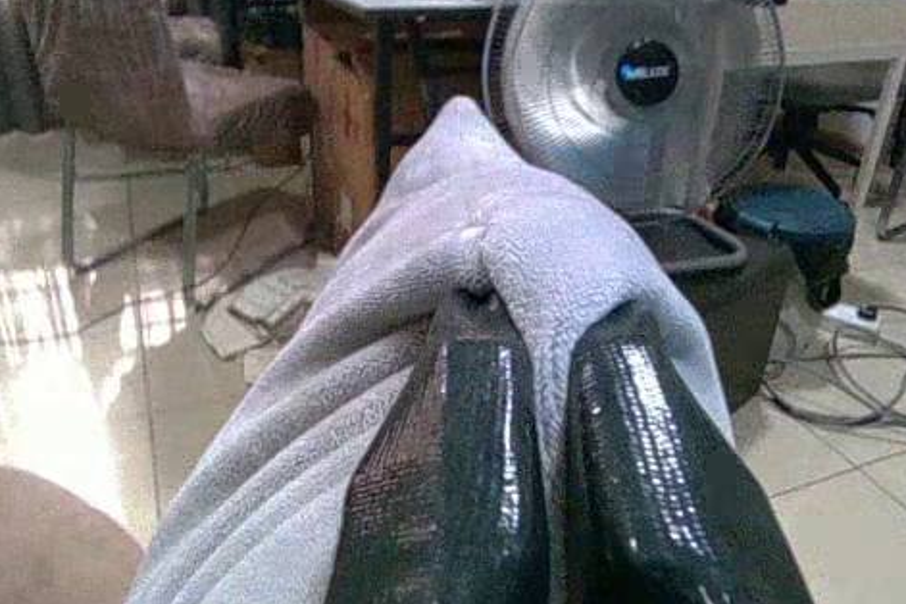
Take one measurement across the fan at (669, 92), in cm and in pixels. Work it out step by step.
True size ≈ 41.2 cm
Edges: (486, 50), (774, 117)
Size in the image = sqrt((774 - 486)^2 + (117 - 50)^2) = 296 px
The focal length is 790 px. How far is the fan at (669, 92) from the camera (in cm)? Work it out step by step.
Depth = focal length * true size / size in the image = 790 * 41.2 / 296 = 110.0 cm
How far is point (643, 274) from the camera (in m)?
0.095
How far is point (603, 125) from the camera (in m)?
1.066
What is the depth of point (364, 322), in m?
0.110
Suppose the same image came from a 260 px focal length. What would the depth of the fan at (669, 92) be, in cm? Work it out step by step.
Depth = focal length * true size / size in the image = 260 * 41.2 / 296 = 36.2 cm
